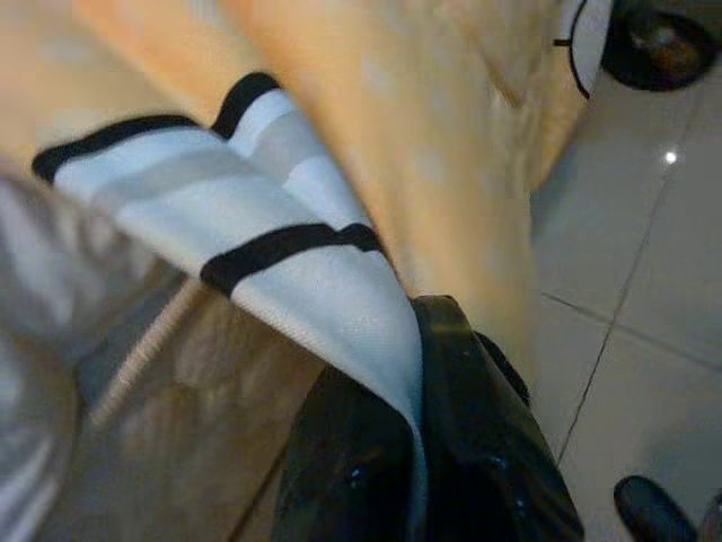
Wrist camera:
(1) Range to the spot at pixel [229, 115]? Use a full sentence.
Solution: The photo places the spot at pixel [229, 115] at a depth of 89 millimeters.
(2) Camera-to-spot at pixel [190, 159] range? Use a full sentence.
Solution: The distance between the lens and the spot at pixel [190, 159] is 75 millimeters.
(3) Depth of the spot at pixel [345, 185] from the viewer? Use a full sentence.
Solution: The camera's distance to the spot at pixel [345, 185] comes out to 88 millimeters.
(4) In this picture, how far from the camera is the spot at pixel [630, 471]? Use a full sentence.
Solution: From the lens, the spot at pixel [630, 471] is about 620 millimeters away.
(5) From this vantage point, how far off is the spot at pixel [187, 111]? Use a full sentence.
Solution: The spot at pixel [187, 111] lies at roughly 87 millimeters from the camera.
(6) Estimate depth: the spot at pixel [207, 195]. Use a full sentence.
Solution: In this image, the depth of the spot at pixel [207, 195] is roughly 71 millimeters.
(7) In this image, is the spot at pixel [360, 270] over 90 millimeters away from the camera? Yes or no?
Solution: No.
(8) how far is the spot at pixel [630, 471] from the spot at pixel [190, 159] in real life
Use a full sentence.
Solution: The distance separating the spot at pixel [190, 159] and the spot at pixel [630, 471] is roughly 728 millimeters.
